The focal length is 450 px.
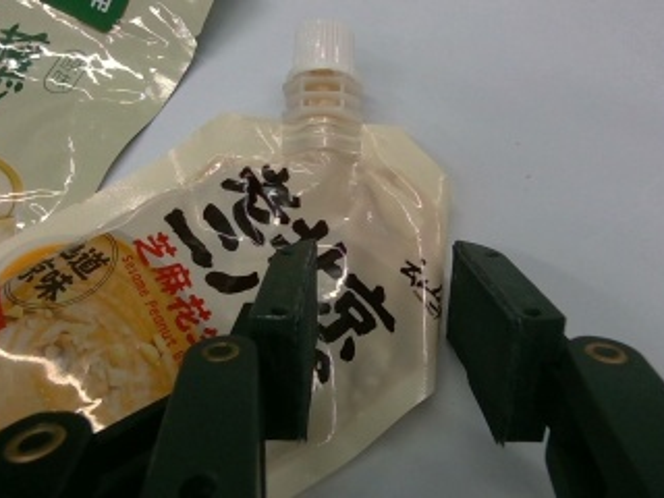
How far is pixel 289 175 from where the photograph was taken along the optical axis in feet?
0.402

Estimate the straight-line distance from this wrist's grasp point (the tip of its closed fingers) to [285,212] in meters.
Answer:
0.028

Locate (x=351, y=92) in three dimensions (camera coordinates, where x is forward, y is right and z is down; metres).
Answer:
(0.129, 0.006, -0.045)

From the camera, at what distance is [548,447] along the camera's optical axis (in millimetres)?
70

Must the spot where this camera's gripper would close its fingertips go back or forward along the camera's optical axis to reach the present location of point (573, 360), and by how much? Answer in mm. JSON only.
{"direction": "back", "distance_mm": 48}

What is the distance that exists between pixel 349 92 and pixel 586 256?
0.257 ft

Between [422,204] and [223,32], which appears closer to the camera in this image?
[422,204]

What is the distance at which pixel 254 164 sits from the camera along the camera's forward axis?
112 millimetres

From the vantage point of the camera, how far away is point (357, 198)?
0.361ft

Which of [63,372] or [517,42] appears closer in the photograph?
[63,372]

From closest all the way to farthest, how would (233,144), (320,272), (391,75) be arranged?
(320,272), (233,144), (391,75)

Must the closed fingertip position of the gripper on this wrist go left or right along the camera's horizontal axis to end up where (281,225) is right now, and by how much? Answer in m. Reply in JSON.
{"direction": "left", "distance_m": 0.025}

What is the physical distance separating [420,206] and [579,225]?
0.151 ft

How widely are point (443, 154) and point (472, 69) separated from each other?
0.114ft

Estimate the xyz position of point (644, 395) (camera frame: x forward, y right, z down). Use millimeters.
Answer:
(57, 41, 19)

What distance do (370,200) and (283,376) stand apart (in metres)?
0.052

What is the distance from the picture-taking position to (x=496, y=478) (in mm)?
97

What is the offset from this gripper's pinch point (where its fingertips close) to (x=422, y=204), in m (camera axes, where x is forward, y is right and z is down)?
(0.001, 0.010, -0.018)

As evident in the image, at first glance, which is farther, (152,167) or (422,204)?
(152,167)

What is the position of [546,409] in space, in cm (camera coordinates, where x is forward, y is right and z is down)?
(7.1, 3.4, 2.6)

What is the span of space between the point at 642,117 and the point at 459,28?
0.064 metres

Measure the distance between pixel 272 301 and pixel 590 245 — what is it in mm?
89

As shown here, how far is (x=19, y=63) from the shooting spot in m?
0.145

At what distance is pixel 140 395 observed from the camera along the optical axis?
8.7cm

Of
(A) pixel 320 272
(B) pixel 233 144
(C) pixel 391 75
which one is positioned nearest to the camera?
(A) pixel 320 272

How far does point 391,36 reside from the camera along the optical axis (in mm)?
151

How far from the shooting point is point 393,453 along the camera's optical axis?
0.328 feet
